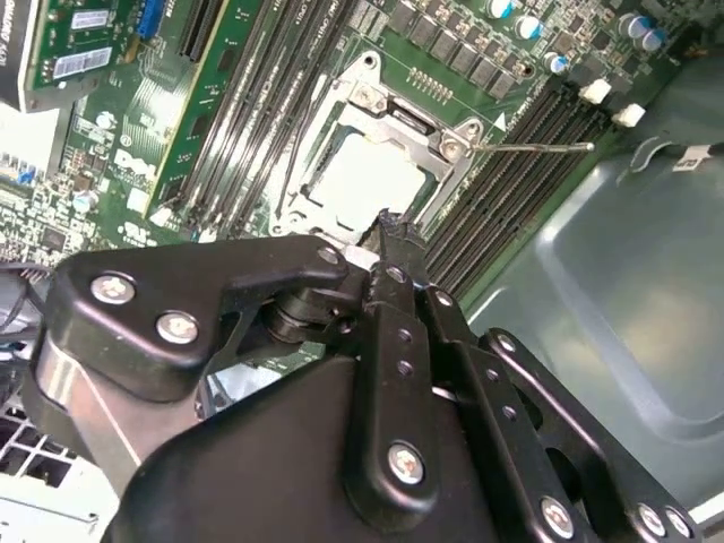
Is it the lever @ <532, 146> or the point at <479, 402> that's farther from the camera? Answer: the lever @ <532, 146>
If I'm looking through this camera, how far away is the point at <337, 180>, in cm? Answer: ~21.4cm
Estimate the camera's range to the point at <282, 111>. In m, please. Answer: ~0.202m
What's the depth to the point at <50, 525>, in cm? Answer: ~24.0cm
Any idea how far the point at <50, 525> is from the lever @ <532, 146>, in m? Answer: ~0.317m
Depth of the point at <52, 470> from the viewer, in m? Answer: ~0.240m
